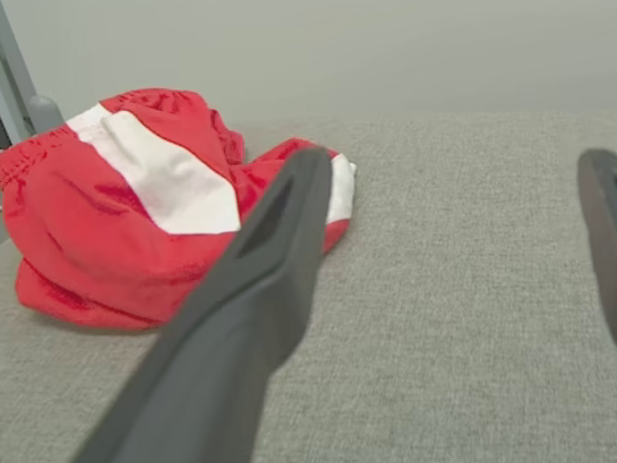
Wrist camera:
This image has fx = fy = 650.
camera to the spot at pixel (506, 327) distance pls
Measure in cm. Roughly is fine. 26
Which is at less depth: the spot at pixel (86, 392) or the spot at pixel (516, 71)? spot at pixel (86, 392)
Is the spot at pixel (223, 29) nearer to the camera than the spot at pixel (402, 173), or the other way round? spot at pixel (402, 173)
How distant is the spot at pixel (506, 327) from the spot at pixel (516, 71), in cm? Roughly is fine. 50
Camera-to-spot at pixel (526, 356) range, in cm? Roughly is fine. 24
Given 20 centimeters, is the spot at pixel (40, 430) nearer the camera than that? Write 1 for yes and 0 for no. 0
